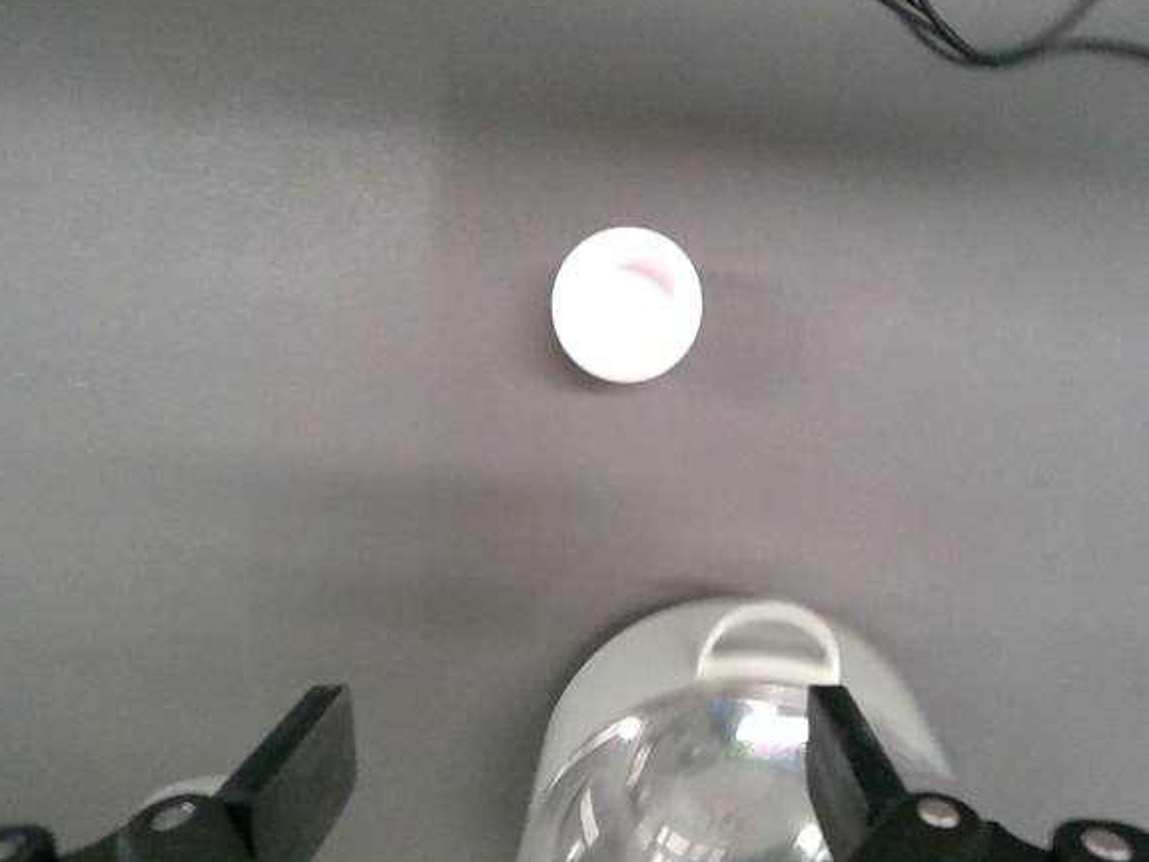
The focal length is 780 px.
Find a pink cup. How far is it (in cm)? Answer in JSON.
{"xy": [629, 304], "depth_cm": 46.4}
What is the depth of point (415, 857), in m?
0.546
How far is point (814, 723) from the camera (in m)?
0.139
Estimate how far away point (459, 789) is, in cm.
53.6
